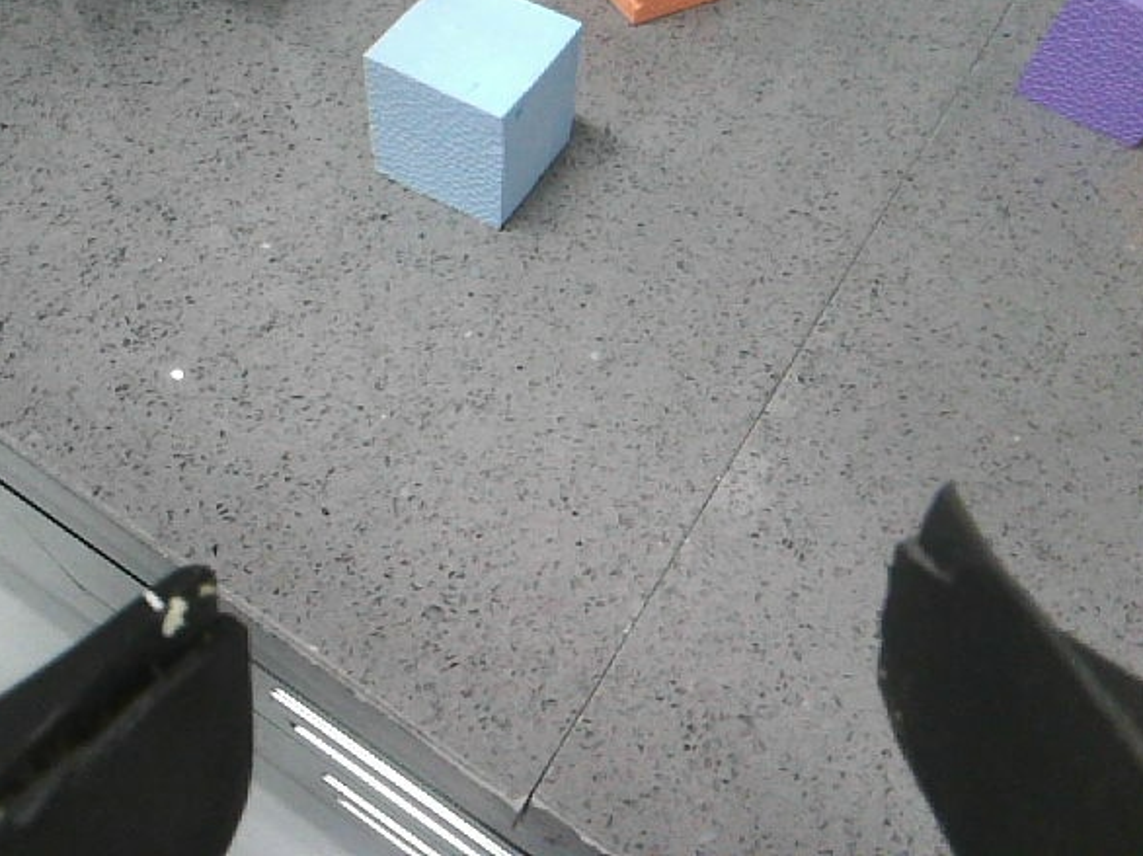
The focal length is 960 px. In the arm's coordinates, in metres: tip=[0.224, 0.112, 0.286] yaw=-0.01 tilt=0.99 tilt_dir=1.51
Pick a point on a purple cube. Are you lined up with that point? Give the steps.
Purple cube: pixel (1097, 71)
Spot straight below the gripper: below the image
Error right in the image: about 0.251 m
Error up in the image: about 0.309 m
Image right, in the arm's axes = (cos(yaw), sin(yaw)) = (cos(-0.01), sin(-0.01)) = (1.000, -0.010)
Image up, in the arm's axes = (-sin(yaw), cos(yaw)) = (0.010, 1.000)
Move = error right * image right + error up * image up = 0.251 * (1.000, -0.010) + 0.309 * (0.010, 1.000) = (0.254, 0.306) m
Goal = tip + move = (0.224, 0.112) + (0.254, 0.306) = (0.478, 0.418) m
Length of the move = sqrt(0.254^2 + 0.306^2) = 0.398 m
Lined up (within 0.02 m)? 0.398 >= 0.02, so no
